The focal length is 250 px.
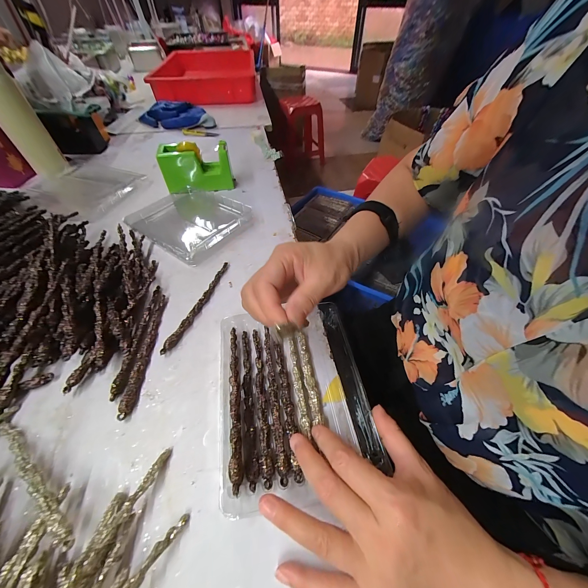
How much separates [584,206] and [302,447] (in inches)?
9.82

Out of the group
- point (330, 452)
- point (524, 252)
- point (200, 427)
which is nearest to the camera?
point (524, 252)

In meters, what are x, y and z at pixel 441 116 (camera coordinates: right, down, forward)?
(0.873, -1.053, 1.493)

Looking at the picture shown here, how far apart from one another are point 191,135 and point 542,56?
0.732 meters

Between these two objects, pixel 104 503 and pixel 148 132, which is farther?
pixel 148 132

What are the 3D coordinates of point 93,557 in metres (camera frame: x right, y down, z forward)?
(-0.137, 0.179, 0.172)

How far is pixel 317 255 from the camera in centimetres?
23.5

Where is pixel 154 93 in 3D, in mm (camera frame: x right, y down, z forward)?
(-446, -643, 809)

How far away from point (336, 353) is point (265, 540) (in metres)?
0.199

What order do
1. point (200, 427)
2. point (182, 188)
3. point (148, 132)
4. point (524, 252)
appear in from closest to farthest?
point (524, 252) → point (200, 427) → point (182, 188) → point (148, 132)

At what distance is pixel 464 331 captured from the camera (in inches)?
7.84

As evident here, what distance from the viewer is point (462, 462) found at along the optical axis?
0.250 metres

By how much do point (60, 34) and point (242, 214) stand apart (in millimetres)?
1571

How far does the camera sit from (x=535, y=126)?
0.581ft

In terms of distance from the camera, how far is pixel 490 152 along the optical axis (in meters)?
0.244

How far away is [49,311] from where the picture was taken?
281mm

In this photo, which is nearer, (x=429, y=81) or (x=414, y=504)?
(x=414, y=504)

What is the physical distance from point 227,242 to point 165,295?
0.427ft

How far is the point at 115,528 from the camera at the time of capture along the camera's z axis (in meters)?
0.185

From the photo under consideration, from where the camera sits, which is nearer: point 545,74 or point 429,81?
point 545,74

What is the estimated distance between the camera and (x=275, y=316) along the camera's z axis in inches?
7.84

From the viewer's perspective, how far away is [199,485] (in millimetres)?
217

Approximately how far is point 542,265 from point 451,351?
4.18 inches
